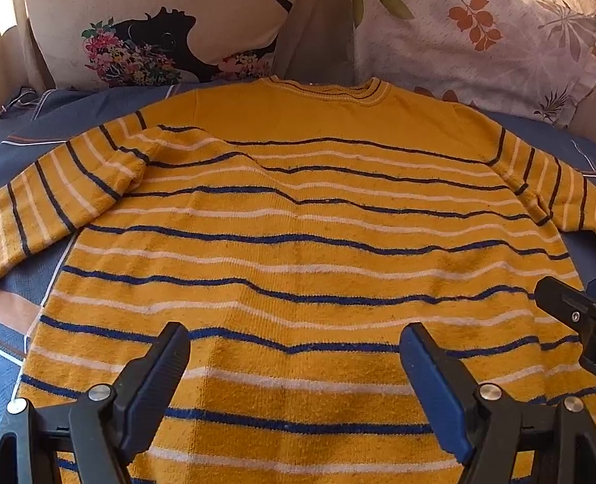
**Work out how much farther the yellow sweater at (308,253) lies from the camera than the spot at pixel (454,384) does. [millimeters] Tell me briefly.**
Around 121 mm deeper.

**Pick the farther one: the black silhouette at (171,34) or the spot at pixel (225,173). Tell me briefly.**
the black silhouette at (171,34)

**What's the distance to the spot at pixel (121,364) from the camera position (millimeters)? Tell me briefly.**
The depth is 142 mm.

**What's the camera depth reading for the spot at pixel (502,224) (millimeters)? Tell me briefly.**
Somewhere near 227 mm.

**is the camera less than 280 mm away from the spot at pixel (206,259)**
Yes

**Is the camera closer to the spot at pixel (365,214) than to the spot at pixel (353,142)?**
Yes

